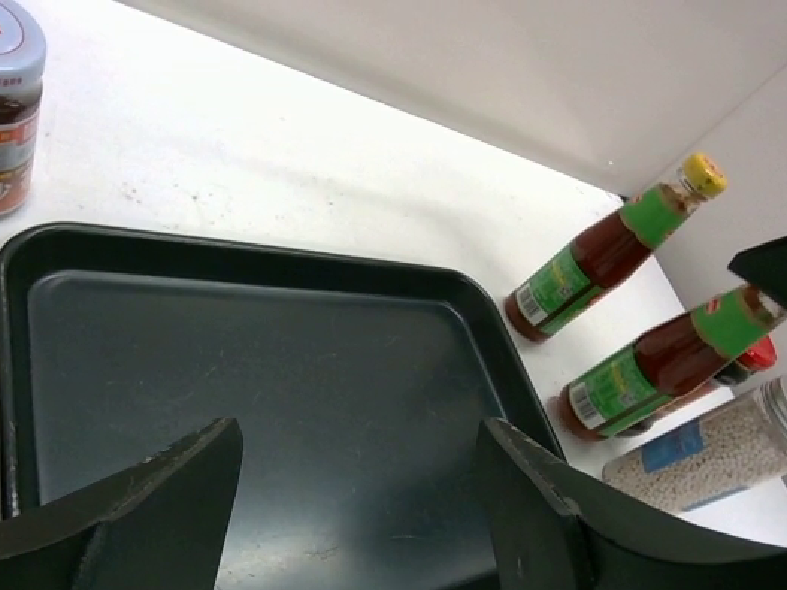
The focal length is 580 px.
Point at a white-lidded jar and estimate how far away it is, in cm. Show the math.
Location: (777, 429)
Opposite edges: (700, 415), (737, 490)
Size in the image = √((737 - 700)² + (490 - 415)²) = 84 px
Real size ≈ 5.5 cm
Depth = focal length · real size / size in the image = 580 · 5.5 / 84 = 38.0 cm
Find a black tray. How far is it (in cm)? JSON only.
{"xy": [359, 369], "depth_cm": 39.0}
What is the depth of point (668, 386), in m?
0.40
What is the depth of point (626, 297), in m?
0.67
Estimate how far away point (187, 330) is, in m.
0.33
